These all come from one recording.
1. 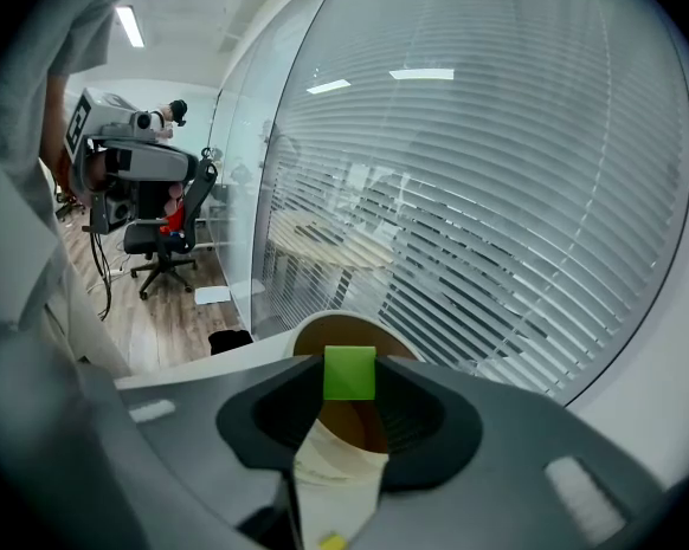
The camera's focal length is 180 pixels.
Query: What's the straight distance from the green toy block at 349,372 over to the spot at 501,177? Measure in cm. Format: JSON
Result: {"estimate_cm": 33.2}
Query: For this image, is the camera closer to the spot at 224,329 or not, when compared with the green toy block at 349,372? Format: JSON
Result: {"estimate": false}
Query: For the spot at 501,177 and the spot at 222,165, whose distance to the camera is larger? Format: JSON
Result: {"estimate": "spot at 222,165"}
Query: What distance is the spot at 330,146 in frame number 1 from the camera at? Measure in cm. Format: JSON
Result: {"estimate_cm": 41.0}
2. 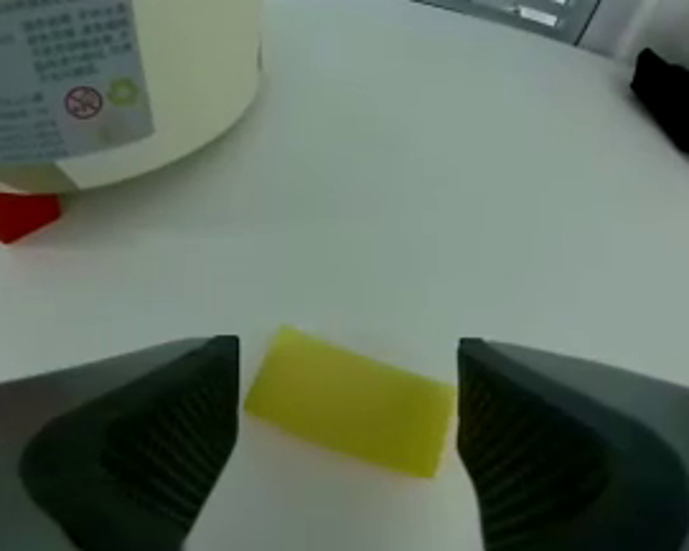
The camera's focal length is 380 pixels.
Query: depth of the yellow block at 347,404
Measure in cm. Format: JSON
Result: {"estimate_cm": 12.8}
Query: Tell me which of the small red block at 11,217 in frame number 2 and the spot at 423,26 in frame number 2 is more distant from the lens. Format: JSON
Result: {"estimate": "spot at 423,26 in frame number 2"}
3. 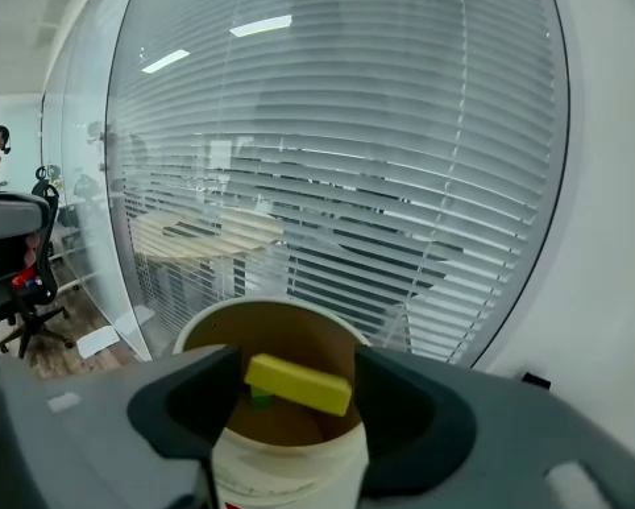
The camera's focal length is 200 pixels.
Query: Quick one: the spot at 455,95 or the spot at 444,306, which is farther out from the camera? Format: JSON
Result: {"estimate": "spot at 444,306"}
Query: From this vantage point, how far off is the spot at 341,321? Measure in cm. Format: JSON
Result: {"estimate_cm": 22.1}
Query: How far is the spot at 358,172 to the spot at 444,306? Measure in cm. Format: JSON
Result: {"estimate_cm": 26.6}
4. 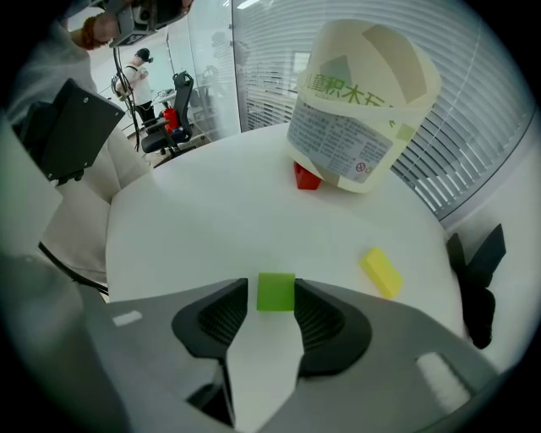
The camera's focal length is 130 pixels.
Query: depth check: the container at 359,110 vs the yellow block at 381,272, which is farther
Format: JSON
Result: {"estimate": "yellow block"}
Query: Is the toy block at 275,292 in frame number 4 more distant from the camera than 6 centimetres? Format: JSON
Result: {"estimate": true}
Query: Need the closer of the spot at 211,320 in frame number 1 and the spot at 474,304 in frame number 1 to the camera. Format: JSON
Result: {"estimate": "spot at 474,304 in frame number 1"}
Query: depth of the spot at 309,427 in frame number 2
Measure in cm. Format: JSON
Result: {"estimate_cm": 12.5}
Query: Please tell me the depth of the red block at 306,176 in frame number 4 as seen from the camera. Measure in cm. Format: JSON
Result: {"estimate_cm": 17.1}
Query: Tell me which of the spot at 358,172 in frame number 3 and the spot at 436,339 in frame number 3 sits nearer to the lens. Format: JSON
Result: {"estimate": "spot at 358,172 in frame number 3"}
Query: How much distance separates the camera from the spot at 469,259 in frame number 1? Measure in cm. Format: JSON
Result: {"estimate_cm": 26.0}
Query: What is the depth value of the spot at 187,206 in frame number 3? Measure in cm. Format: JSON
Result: {"estimate_cm": 38.9}
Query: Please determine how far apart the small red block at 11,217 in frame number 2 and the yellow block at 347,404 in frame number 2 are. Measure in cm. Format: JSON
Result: {"estimate_cm": 15.5}
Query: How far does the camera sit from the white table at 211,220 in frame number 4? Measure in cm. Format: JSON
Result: {"estimate_cm": 15.5}
